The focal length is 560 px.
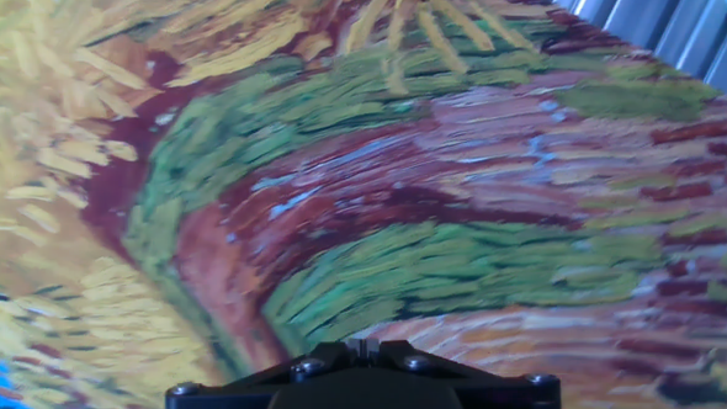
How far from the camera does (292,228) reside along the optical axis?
40.2 cm

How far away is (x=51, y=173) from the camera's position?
413mm

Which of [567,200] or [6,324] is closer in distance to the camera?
[567,200]

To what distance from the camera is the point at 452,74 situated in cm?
39.0

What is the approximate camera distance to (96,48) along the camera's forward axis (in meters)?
0.406

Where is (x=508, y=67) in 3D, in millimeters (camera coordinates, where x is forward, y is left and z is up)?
(387, -101, 96)

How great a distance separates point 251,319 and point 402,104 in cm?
18.9

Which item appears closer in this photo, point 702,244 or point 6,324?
point 702,244

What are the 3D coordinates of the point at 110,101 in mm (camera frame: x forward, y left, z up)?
(407, 183, 75)

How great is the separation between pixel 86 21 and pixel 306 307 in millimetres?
261

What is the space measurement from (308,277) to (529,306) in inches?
6.23

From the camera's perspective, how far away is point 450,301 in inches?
15.63

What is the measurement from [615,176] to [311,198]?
0.214 meters

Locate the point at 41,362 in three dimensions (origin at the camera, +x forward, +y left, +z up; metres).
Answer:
(0.419, 0.238, -0.117)

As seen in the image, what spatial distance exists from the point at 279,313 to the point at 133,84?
19.6 cm

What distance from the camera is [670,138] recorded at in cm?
38.2

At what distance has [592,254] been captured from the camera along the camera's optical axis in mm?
389

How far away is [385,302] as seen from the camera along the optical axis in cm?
40.0

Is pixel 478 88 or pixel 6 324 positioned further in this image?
pixel 6 324

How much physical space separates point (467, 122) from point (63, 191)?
29.8 centimetres

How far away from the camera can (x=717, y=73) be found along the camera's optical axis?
37.8cm
